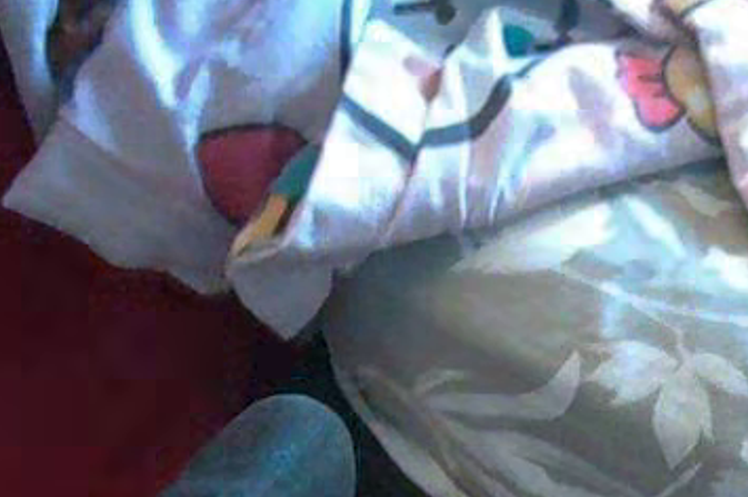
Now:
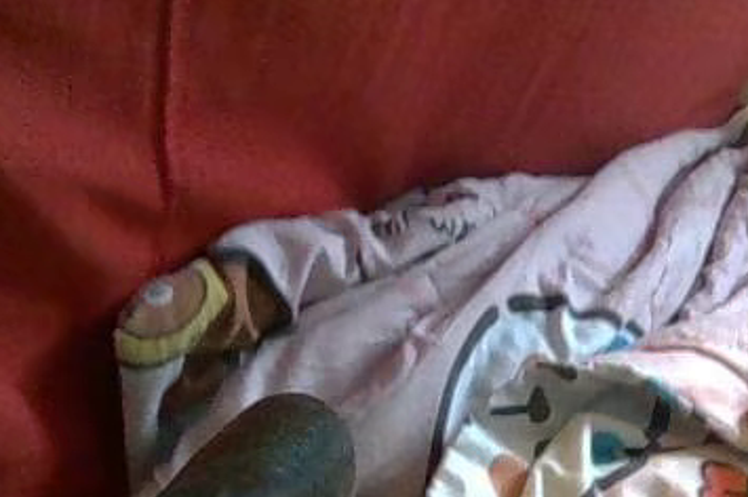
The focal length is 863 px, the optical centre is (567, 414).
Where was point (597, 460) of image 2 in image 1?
[510, 52]
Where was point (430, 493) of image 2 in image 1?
[347, 88]
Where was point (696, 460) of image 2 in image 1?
[609, 48]
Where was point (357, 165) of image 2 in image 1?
out of view
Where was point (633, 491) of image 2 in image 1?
[548, 80]
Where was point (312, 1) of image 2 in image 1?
out of view
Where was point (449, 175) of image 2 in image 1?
out of view
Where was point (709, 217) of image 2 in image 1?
out of view
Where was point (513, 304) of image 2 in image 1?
out of view
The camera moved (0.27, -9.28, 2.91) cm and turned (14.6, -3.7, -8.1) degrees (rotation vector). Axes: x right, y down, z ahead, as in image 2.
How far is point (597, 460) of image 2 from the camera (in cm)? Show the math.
Same point in image 1: (510, 52)
Lens distortion: small
Without the rotation = (510, 52) rotated by (-14.6, 3.7, 8.1) degrees = (601, 290)
Shift in y = 290 - 460 = -170 px
Pixels from centre = 290 - 414 = -124 px
Depth = (focal length × move down - pixels from centre × move ahead) / shift = (863 × (-9.28) - (-124) × 2.91) / (-170) = (-8008.64 - (-360.84)) / (-170) = -7647.8 / (-170) = 45.0 cm
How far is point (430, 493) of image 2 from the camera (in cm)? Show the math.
Same point in image 1: (347, 88)
Lens distortion: small
Without the rotation = (347, 88) rotated by (-14.6, 3.7, 8.1) degrees = (447, 302)
Shift in y = 302 - 493 = -191 px
Pixels from centre = 302 - 414 = -112 px
Depth = (focal length × move down - pixels from centre × move ahead) / shift = (863 × (-9.28) - (-112) × 2.91) / (-191) = (-8008.64 - (-325.92)) / (-191) = -7682.72 / (-191) = 40.2 cm
